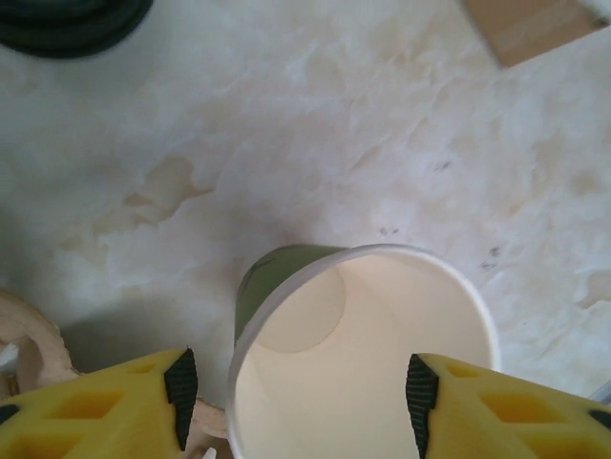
### If a person described the mint-green cup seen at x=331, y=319 as being to the left of the brown cup carrier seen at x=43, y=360 here, did they make an error?
yes

### In an unaltered print of this photo, which half, left or right, should you tell a friend to check for the brown cup carrier?
left

### If pixel size alone were used to judge real size, would that method overestimate or underestimate the brown cup carrier relative to the mint-green cup?
overestimate

### When rendering a z-buffer whose values increase with distance from the camera, which has the smaller value, the mint-green cup or the brown cup carrier?
the brown cup carrier

